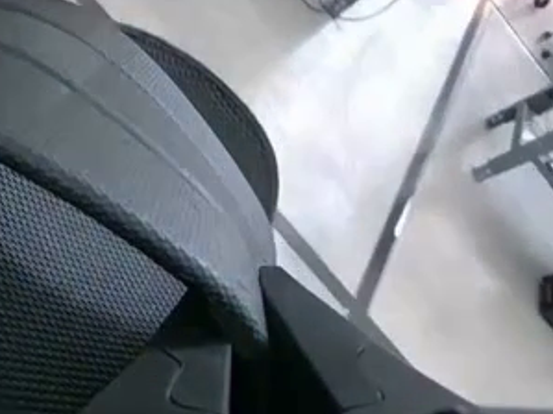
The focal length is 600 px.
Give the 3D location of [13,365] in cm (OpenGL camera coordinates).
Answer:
(-5.0, -3.0, -10.9)

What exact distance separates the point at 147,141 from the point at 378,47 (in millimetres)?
3174

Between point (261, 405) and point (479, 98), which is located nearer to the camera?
point (261, 405)

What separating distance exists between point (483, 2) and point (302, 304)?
5008mm

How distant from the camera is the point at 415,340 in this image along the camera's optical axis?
230.8cm

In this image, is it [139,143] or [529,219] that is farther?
[529,219]

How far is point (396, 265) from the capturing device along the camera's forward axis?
2430 millimetres

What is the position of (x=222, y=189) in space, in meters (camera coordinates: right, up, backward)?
(-0.010, 0.003, -0.107)

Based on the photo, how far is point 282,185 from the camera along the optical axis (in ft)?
6.950

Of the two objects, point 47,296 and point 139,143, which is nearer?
point 139,143

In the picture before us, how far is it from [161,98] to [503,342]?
291.2 cm

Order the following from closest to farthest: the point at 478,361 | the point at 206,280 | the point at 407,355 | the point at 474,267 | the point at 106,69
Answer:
the point at 206,280, the point at 106,69, the point at 407,355, the point at 478,361, the point at 474,267

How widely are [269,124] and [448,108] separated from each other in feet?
5.091

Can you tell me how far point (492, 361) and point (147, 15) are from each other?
196.3 centimetres

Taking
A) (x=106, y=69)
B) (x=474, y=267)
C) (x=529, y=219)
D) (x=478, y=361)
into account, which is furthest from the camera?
(x=529, y=219)

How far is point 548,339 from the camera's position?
3.114 m

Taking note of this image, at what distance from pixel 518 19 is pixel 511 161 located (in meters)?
1.925

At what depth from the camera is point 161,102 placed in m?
0.111

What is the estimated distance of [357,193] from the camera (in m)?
2.451

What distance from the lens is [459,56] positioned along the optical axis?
12.718 feet

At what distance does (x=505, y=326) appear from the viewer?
2.862m

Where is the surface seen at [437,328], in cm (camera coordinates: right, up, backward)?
(60.8, -46.8, -244.7)

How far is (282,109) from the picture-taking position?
2311 mm
